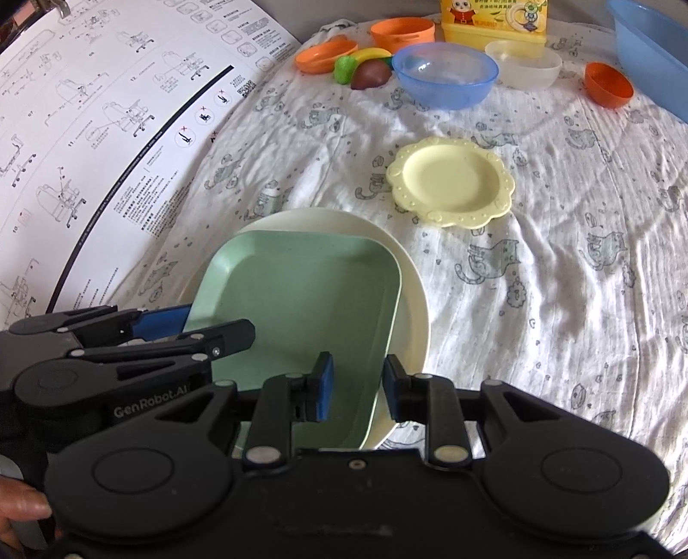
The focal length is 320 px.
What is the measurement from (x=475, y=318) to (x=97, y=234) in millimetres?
416

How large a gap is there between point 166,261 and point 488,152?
32.0 cm

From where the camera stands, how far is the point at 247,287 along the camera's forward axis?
19.9 centimetres

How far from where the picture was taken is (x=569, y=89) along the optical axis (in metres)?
0.262

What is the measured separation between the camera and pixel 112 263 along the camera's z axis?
1.008ft

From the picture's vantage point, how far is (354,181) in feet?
0.852

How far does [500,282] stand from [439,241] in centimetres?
5.1

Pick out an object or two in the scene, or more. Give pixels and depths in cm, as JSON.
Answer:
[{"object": "scalloped yellow plate", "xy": [452, 181], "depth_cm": 23.3}]

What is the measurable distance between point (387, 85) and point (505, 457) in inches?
14.90

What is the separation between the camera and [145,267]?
316 millimetres

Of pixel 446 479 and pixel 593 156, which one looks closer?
pixel 446 479

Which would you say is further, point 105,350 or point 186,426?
point 105,350

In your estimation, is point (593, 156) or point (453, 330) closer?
point (453, 330)

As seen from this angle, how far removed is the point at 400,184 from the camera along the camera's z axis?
227 millimetres

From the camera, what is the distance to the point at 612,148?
219 millimetres

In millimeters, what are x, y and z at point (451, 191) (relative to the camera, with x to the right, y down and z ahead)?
(71, -70, 228)

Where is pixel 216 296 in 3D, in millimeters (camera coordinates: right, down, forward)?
(-97, 8, 205)

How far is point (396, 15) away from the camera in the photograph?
0.433 meters
